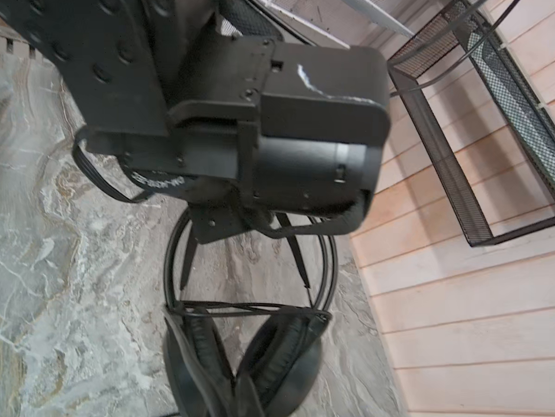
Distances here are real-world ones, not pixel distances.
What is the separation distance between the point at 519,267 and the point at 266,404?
522 millimetres

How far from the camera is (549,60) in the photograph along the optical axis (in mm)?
577

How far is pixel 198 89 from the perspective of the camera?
12.3cm

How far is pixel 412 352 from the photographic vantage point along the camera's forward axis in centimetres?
70.0

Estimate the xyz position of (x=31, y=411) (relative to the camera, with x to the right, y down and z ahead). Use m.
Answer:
(-0.258, 0.200, 0.287)

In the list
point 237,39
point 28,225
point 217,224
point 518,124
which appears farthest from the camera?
point 518,124

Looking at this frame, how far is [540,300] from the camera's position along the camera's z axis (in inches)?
22.55

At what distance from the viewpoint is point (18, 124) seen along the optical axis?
1.262ft

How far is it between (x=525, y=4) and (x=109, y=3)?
73.5cm

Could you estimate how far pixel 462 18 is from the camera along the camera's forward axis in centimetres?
52.5

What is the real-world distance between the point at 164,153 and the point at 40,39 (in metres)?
0.06

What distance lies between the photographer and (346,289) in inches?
27.18

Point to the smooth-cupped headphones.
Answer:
[241,367]

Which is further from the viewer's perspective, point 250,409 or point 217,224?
point 217,224

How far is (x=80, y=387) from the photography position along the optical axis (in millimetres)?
322

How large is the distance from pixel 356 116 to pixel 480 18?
1.773 ft

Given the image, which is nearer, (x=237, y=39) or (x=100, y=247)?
(x=237, y=39)

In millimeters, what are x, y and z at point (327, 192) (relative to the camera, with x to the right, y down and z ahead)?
(20, -7, 142)
